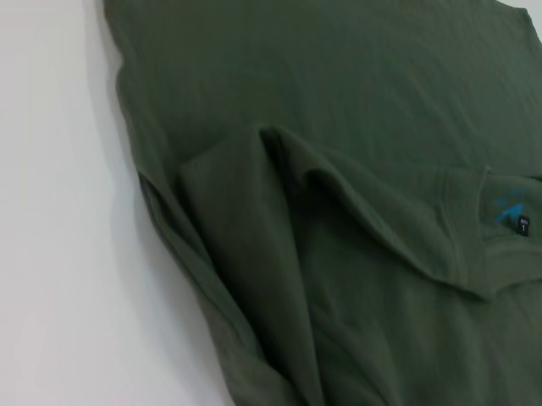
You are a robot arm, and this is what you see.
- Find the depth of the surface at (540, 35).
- About 60.9 cm.
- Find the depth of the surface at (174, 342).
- About 20.0 cm.
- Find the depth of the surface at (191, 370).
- About 19.8 cm.
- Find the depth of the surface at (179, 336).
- About 20.2 cm.
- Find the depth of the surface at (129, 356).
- About 18.8 cm.
